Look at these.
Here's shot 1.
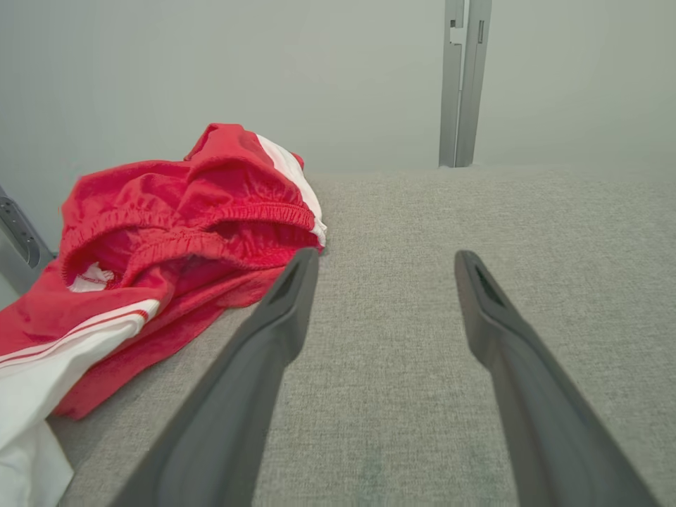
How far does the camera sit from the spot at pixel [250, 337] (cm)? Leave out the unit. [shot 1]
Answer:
7.7
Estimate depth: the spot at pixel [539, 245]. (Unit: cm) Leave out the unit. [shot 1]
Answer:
25.2
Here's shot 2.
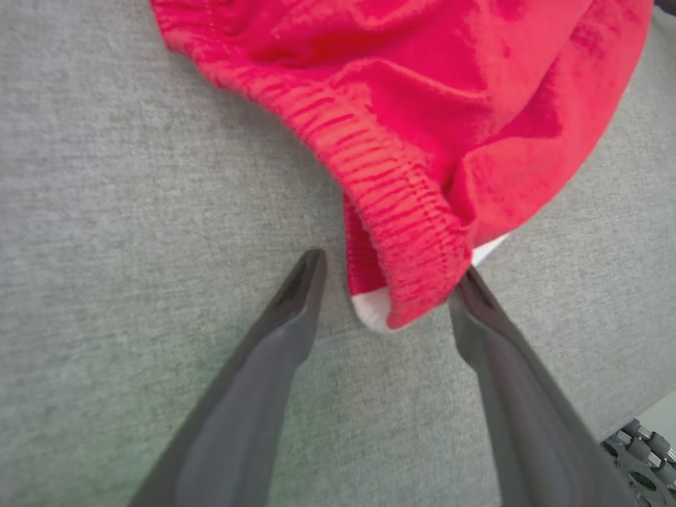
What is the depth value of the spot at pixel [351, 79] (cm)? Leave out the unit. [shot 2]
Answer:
8.5
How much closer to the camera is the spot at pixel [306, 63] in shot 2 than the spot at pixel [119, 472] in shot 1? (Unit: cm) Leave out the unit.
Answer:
8.5
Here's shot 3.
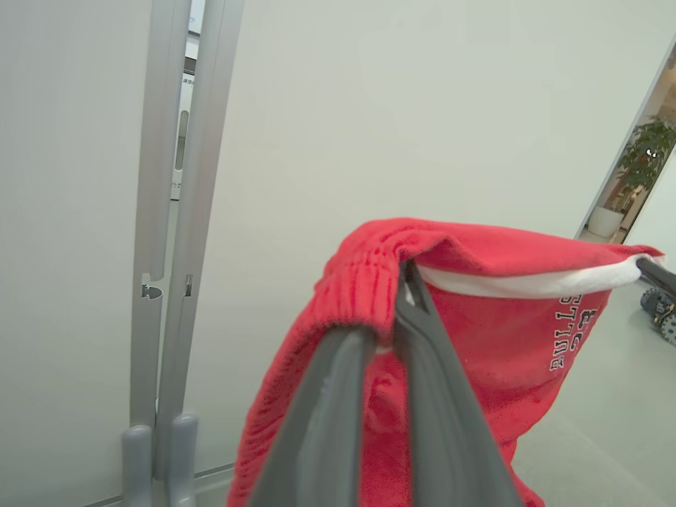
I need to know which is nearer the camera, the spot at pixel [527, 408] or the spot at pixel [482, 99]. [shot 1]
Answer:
spot at pixel [527, 408]
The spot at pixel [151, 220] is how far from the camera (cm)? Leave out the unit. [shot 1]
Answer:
24.4
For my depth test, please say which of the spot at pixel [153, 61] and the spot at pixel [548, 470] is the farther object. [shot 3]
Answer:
spot at pixel [548, 470]
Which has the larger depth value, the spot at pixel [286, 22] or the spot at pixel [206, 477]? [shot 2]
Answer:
spot at pixel [286, 22]
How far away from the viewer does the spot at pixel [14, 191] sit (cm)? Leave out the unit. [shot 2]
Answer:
8.1
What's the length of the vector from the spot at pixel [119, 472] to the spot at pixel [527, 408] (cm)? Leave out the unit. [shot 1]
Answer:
19.8
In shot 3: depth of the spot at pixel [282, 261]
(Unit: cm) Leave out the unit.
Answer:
52.7
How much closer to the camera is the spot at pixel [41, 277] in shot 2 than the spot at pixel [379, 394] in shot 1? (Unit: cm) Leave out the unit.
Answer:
10.2
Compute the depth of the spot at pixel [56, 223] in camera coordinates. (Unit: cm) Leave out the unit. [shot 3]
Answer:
38.2
